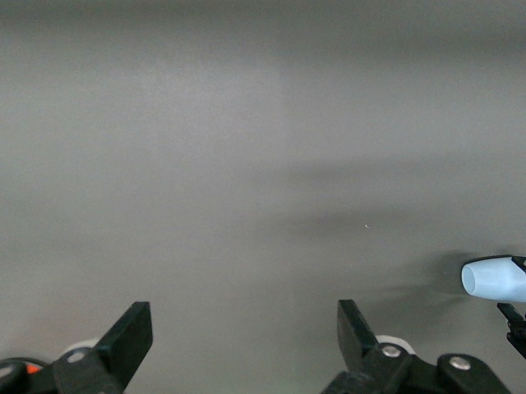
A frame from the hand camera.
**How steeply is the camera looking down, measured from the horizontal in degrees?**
75

